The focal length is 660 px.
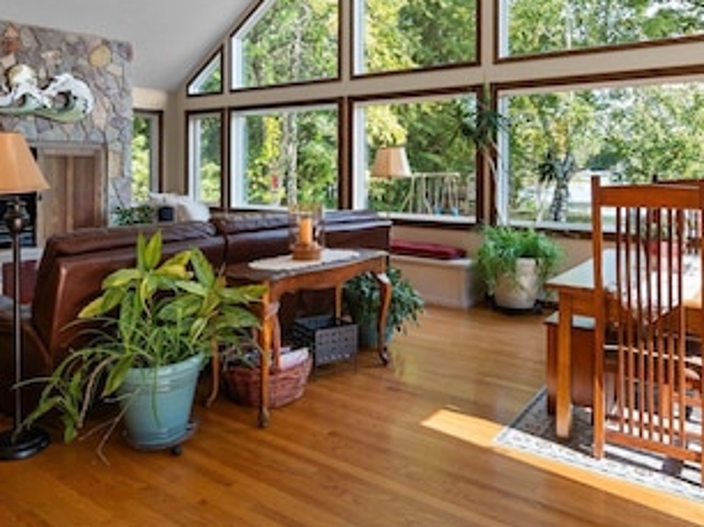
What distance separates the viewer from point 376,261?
3982 mm

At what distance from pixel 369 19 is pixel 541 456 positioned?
17.4 feet

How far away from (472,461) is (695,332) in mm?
1042

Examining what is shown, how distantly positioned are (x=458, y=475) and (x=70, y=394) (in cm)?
169

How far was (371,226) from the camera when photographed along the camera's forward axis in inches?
194

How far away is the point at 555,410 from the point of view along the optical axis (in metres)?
3.39

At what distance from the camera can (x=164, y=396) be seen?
9.50 feet

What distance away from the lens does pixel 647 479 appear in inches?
113

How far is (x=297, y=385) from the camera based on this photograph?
3.55 m

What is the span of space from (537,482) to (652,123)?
375cm

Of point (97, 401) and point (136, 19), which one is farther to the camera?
point (136, 19)

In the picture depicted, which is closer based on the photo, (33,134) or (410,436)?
(410,436)

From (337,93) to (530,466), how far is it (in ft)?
16.5

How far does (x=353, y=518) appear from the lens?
8.26ft

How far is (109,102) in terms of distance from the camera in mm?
7171

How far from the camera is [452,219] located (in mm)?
6523

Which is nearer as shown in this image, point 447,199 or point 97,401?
point 97,401

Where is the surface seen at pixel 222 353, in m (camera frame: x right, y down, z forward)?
(-0.68, 0.44, 3.47)

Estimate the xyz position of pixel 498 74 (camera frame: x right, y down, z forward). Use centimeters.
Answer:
(136, -178, 601)

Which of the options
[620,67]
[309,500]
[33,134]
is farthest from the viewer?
[33,134]

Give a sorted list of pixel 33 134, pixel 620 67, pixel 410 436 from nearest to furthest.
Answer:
1. pixel 410 436
2. pixel 620 67
3. pixel 33 134

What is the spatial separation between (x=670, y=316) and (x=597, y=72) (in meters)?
3.37

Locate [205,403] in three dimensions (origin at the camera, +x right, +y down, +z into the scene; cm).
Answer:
(-77, 70, 352)
